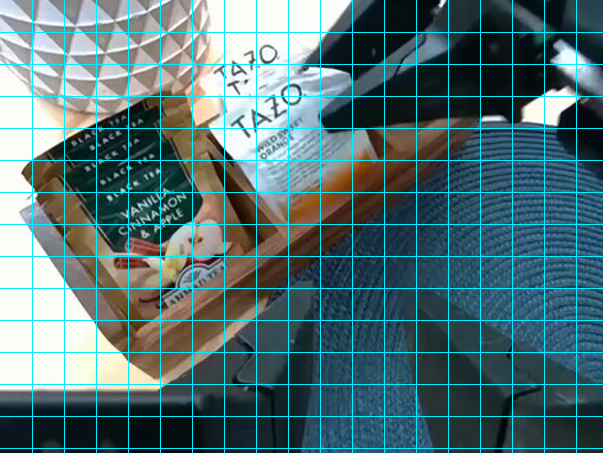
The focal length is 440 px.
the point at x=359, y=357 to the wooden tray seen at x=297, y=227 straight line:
8 centimeters.
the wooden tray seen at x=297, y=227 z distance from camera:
21 centimeters.
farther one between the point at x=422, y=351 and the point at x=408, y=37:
The point at x=408, y=37.
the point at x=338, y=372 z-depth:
23 centimeters.
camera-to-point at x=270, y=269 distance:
22 centimeters.
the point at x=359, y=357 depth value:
23 centimeters.
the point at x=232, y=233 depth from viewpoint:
22 centimeters.
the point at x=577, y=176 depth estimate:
29 centimeters.
